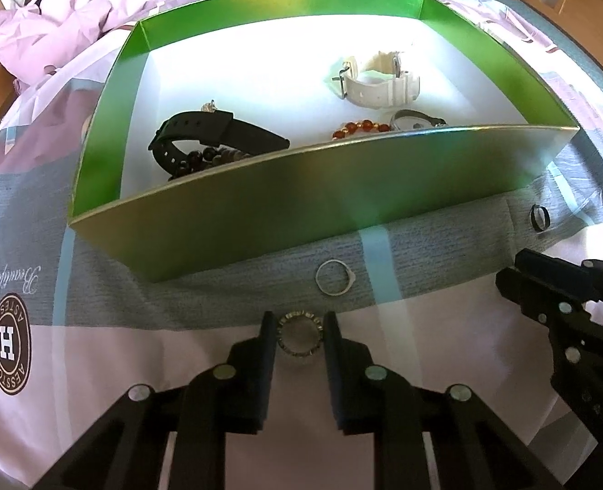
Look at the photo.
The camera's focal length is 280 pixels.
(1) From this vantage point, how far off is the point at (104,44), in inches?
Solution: 9.5
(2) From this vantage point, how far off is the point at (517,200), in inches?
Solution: 6.2
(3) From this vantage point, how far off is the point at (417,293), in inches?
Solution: 5.3
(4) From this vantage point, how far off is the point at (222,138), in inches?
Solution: 4.8
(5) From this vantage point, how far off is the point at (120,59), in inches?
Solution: 4.7
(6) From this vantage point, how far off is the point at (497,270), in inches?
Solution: 5.5
